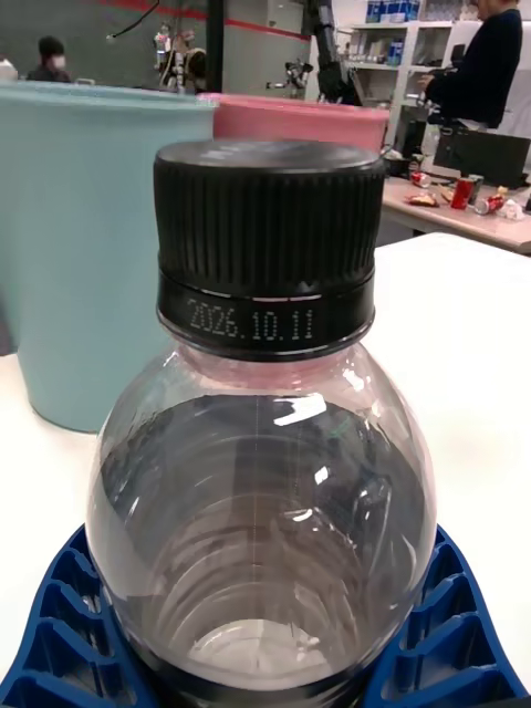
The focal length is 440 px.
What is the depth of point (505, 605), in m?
0.234
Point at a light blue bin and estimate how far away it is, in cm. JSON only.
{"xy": [77, 229], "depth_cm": 24.3}
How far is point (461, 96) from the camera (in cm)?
252.3
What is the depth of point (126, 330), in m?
0.287
